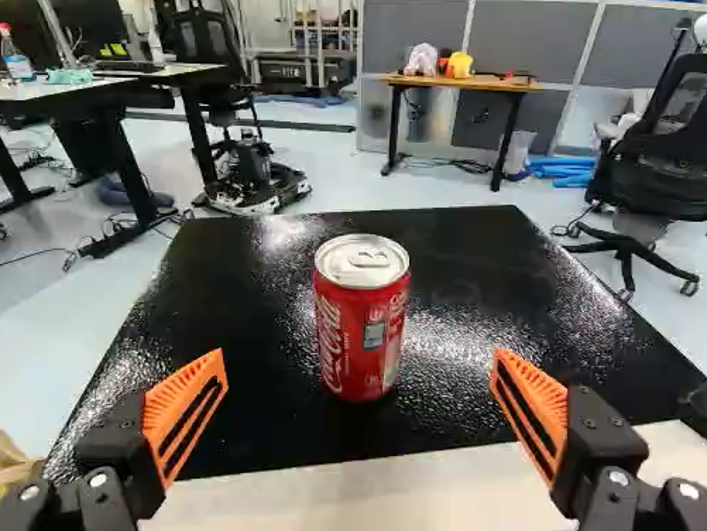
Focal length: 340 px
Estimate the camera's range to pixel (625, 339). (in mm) That's 281 millimeters.
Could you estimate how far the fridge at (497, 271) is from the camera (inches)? Depth: 14.4 inches.
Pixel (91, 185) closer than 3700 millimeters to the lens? Yes.
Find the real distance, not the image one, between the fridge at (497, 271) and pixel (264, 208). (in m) Roughly 1.957 meters in a straight line.
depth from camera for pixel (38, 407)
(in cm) Close to 108.6 centimeters.
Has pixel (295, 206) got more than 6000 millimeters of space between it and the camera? No.
